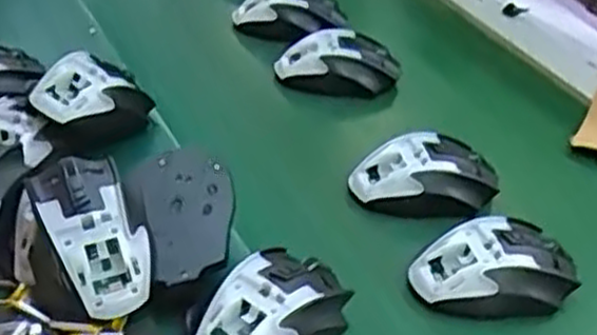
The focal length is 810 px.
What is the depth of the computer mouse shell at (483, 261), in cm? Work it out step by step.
Endpoints: (406, 271), (577, 271)
Real span ≈ 11.7 cm
Apparent span = 577 - 406 = 171 px
Depth = focal length * real span / apparent span = 810 * 11.7 / 171 = 55.4 cm
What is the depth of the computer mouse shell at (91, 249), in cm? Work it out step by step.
Endpoints: (82, 157), (82, 322)
Real span ≈ 10.2 cm
Apparent span = 322 - 157 = 165 px
Depth = focal length * real span / apparent span = 810 * 10.2 / 165 = 50.1 cm
